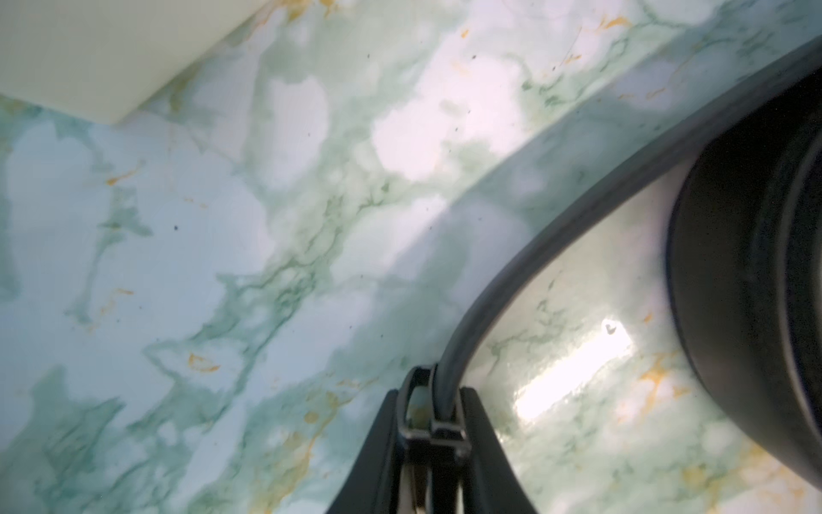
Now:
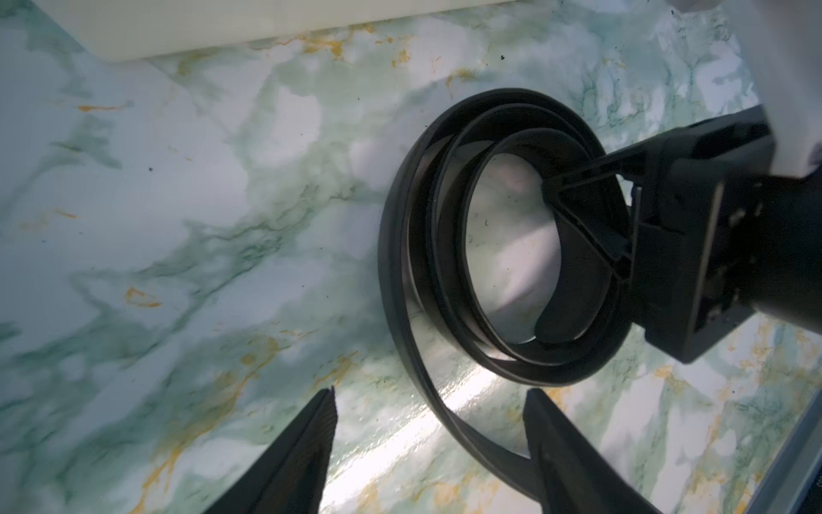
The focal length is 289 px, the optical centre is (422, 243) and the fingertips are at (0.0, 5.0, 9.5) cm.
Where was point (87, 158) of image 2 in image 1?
[126, 232]
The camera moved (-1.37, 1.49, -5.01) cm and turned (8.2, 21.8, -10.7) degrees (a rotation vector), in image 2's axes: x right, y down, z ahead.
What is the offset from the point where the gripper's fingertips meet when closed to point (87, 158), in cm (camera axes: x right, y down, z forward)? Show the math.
Same point in image 1: (126, 232)
Lens distortion: small
Without the rotation = (126, 232) rotated by (-8.2, -21.8, 10.7) degrees = (-251, 168)
Disparity in x = -251 - 87 = -338 px
Pixels from centre = -251 - 422 = -673 px
Depth = (focal length * move right - pixels from centre * move ahead) / disparity = (289 * (-1.37) - (-673) * (-5.01)) / (-338) = (-395.93 - 3371.73) / (-338) = -3767.66 / (-338) = 11.1 cm
Right of the camera: about -13.0 cm
Down from the camera: about -3.1 cm
Offset = (right, down, depth) - fingertips = (-13.0, -3.1, 11.1) - (0.0, 5.0, 9.5) = (-13.0, -8.1, 1.6) cm
Is that point where the fingertips would close? no
